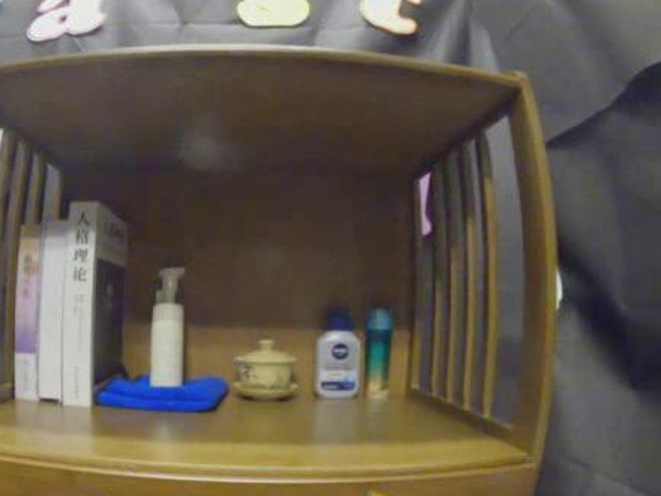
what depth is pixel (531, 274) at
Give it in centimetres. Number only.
38.7
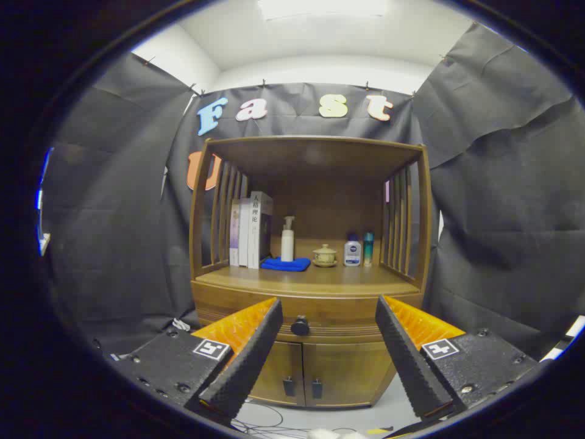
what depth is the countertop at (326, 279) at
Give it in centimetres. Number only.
48.5
